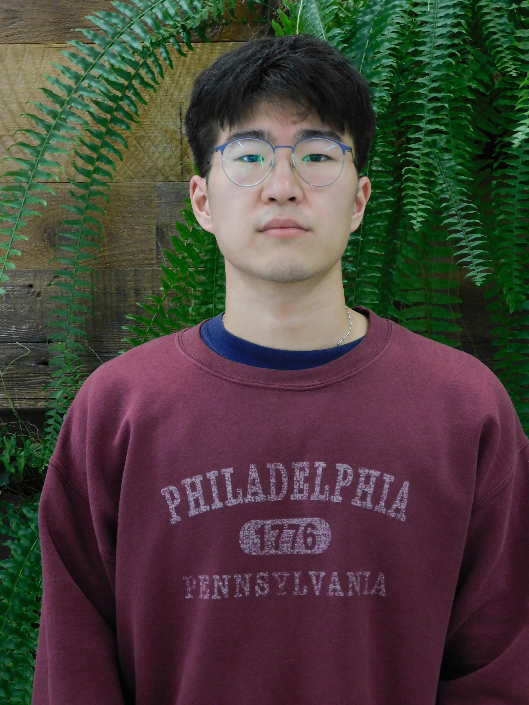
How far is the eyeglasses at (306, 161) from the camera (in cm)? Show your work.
Edge pixels: (214, 149), (351, 149)
True size ≈ 14.2 cm
Size in pixels = 351 - 214 = 137 px
Focal length ≈ 1450 px
Depth = focal length · true size / size in pixels = 1450 · 14.2 / 137 = 150.3 cm
